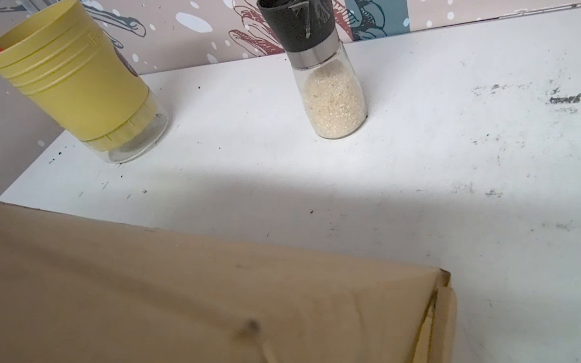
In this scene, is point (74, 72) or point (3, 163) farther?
point (3, 163)

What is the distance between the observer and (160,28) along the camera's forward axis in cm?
67.3

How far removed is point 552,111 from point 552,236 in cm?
12.0

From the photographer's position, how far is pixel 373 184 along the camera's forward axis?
0.289 m

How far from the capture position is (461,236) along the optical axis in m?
0.221

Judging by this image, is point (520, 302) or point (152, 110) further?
point (152, 110)

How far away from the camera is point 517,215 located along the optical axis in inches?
8.31

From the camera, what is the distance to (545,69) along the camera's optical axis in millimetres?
285

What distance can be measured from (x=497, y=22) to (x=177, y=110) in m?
0.452

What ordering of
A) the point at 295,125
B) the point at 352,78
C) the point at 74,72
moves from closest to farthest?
1. the point at 352,78
2. the point at 295,125
3. the point at 74,72

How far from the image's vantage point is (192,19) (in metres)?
0.629

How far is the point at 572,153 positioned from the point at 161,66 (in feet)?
2.361

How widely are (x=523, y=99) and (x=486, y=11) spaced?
187mm

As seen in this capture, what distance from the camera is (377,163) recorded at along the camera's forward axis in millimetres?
304

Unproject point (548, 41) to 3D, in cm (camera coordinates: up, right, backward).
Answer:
(13.6, 26.5, -30.7)

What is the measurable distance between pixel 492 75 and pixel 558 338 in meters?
0.248

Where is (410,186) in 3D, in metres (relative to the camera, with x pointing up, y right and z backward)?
(-0.004, 0.105, -0.270)

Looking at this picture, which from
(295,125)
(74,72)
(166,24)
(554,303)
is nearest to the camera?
(554,303)

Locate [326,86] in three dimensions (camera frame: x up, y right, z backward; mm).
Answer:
(82, 36, -314)

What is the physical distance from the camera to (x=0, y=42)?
0.472 metres

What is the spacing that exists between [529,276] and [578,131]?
0.132 m

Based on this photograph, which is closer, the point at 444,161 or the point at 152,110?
the point at 444,161

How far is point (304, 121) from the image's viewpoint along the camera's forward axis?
1.301ft
